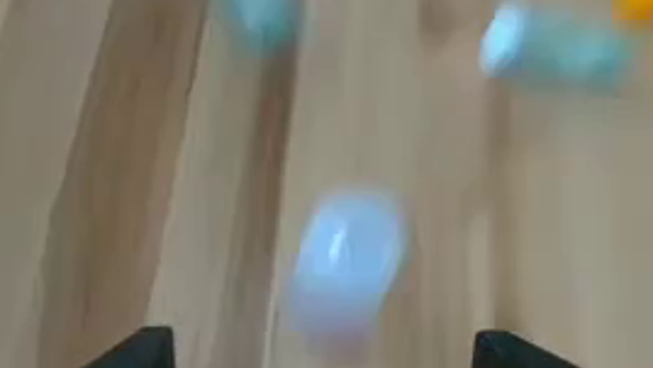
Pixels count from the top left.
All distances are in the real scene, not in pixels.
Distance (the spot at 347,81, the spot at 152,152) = 96 mm.
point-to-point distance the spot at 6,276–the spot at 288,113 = 137 mm.
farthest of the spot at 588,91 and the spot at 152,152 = The spot at 588,91.
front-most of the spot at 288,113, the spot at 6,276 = The spot at 6,276.
